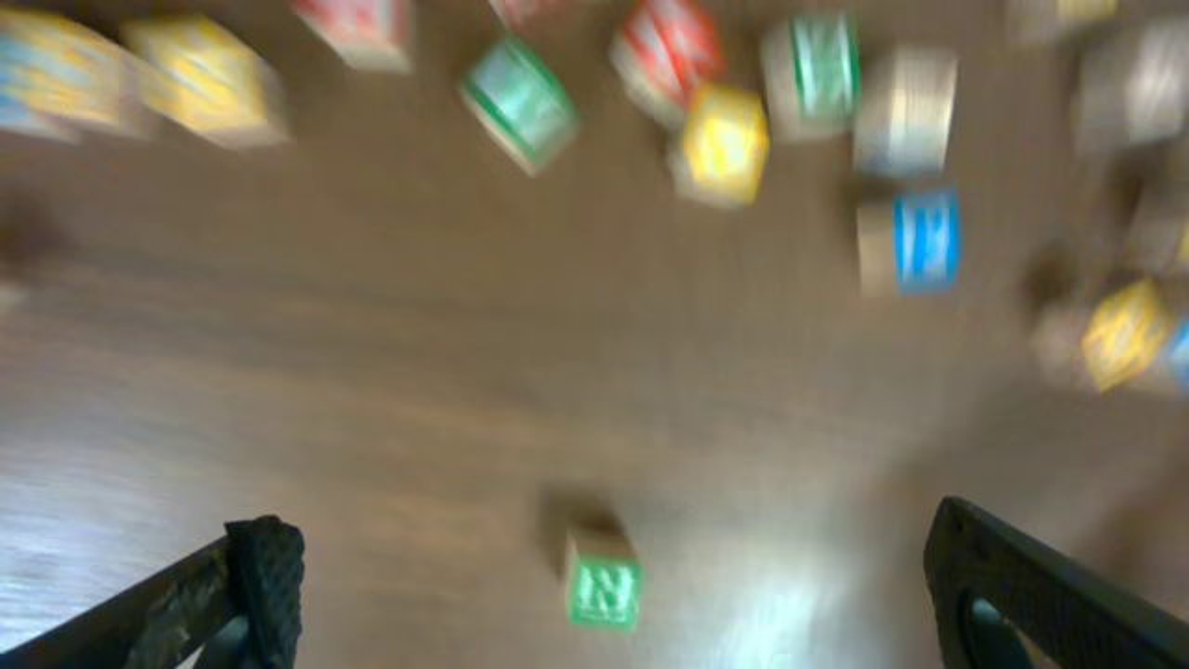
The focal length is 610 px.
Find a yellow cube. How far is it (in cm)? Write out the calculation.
Location: (719, 155)
Opposite edges: (682, 135), (765, 156)
Apparent size = sqrt((765 - 682)**2 + (156 - 135)**2) = 86 px
Actual size ~ 3.9 cm
Depth = focal length * actual size / apparent size = 610 * 3.9 / 86 = 27.7 cm
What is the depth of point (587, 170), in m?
0.272
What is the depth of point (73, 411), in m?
0.258
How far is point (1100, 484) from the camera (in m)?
0.314
